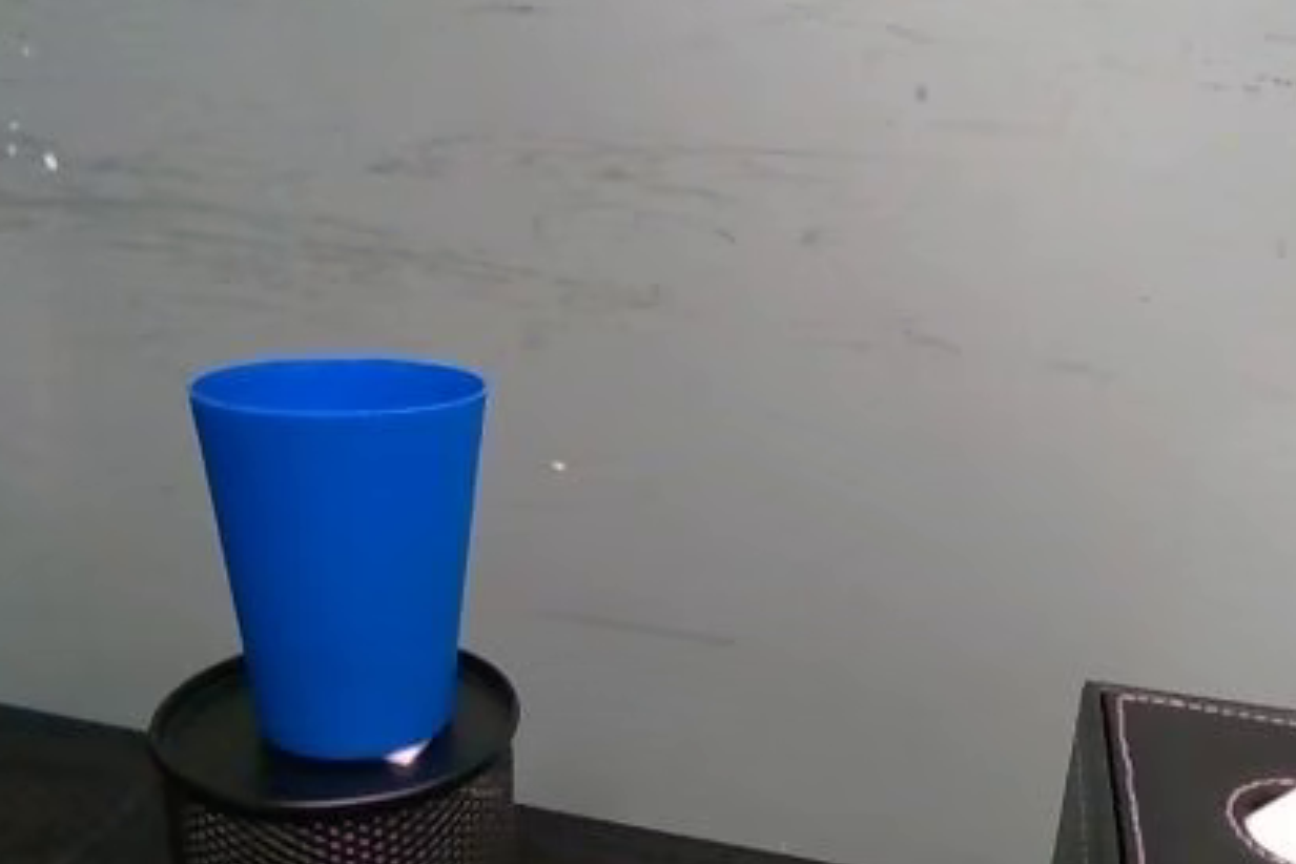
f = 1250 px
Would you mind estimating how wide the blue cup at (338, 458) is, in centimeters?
5.0 centimeters
